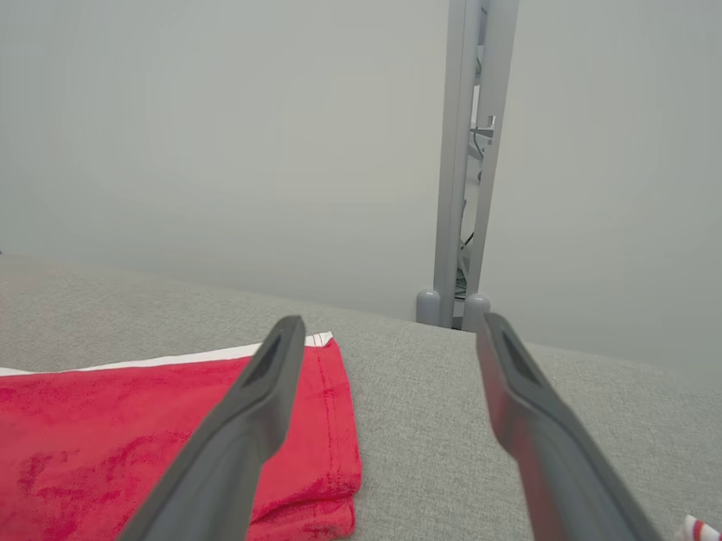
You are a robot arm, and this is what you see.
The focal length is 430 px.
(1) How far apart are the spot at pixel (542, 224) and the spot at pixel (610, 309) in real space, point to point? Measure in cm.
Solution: Approximately 15.9 cm.
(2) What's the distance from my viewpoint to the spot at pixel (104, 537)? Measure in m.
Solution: Roughly 0.209 m from the viewpoint.
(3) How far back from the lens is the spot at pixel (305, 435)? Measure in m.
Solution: Around 0.265 m.
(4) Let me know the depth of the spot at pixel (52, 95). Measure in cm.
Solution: Somewhere near 70.6 cm.
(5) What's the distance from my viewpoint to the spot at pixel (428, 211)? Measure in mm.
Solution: Maybe 605 mm.
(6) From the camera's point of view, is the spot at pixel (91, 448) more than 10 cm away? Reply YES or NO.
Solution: YES.
